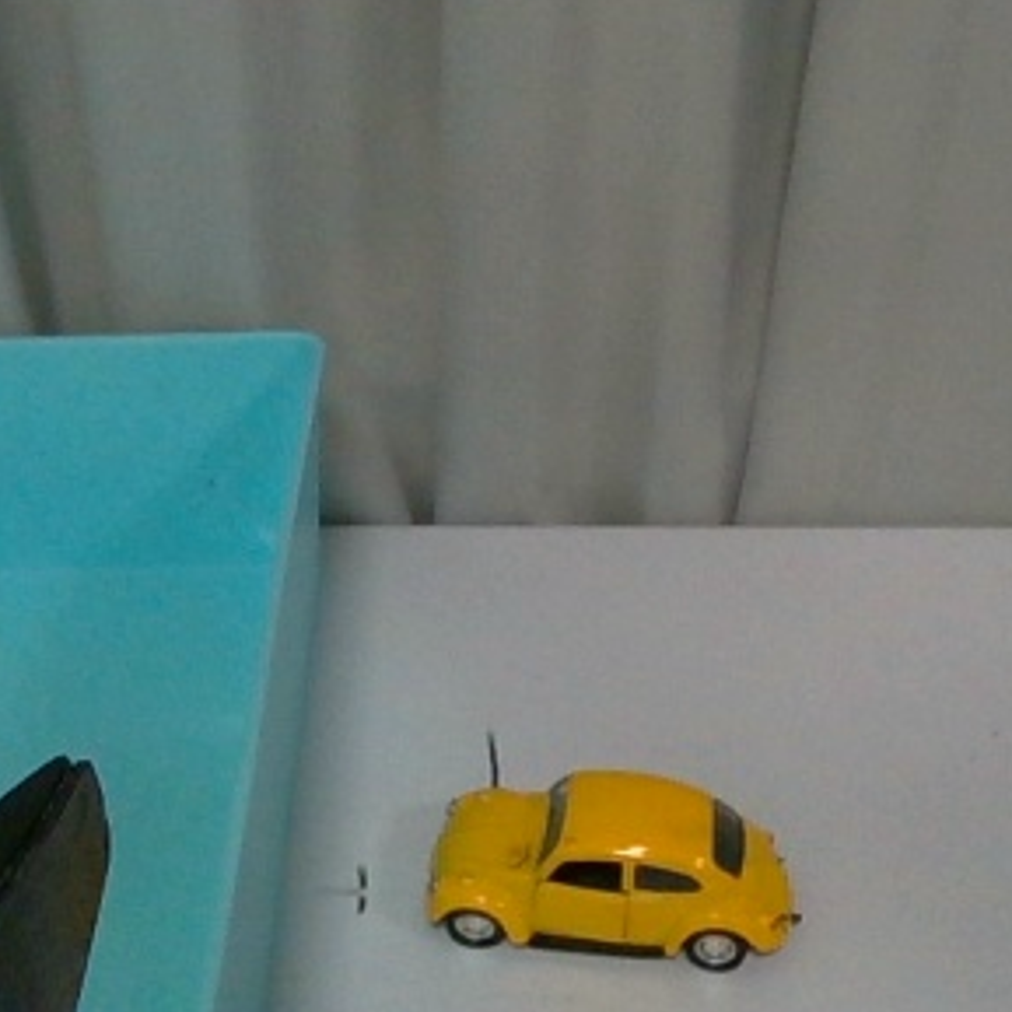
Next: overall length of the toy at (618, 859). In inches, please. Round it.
Somewhere around 4 inches.

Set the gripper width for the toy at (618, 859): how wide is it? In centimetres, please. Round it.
About 5 centimetres, judging by the image.

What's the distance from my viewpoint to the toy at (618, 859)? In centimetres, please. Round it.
Roughly 39 centimetres.

